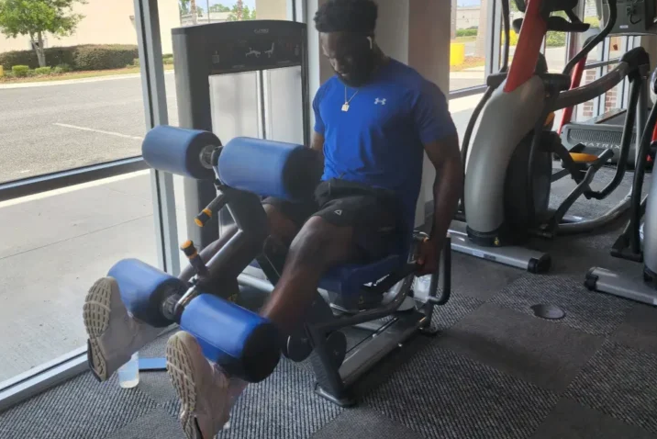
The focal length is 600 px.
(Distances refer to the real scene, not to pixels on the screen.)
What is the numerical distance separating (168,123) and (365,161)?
990 mm

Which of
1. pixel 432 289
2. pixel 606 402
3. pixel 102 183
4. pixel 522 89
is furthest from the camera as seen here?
pixel 102 183

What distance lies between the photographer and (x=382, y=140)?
6.86ft

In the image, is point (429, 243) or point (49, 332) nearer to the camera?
point (429, 243)

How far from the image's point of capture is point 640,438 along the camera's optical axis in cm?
191

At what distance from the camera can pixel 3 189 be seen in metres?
2.13

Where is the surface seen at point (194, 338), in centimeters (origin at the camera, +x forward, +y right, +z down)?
(146, -33, 29)

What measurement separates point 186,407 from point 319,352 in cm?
64

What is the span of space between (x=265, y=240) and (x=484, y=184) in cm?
172

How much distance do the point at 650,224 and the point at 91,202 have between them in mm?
3696

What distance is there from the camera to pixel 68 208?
430 cm

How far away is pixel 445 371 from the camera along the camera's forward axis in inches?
90.5

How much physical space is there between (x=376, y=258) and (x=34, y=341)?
1590 mm

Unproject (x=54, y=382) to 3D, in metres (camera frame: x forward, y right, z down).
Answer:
(2.25, -1.04, 0.62)

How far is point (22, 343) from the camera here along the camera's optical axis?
2.54 metres

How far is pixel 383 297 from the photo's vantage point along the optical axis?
2.33 metres

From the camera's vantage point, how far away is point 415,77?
2085 millimetres

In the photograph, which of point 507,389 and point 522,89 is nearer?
point 507,389

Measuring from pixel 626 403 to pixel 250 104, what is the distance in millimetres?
1948

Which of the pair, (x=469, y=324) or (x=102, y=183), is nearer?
(x=469, y=324)

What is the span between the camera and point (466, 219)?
3.45 metres

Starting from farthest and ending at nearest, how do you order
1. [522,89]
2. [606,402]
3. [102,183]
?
1. [102,183]
2. [522,89]
3. [606,402]

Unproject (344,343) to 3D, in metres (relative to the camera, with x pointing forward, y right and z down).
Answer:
(2.14, 0.06, 0.44)
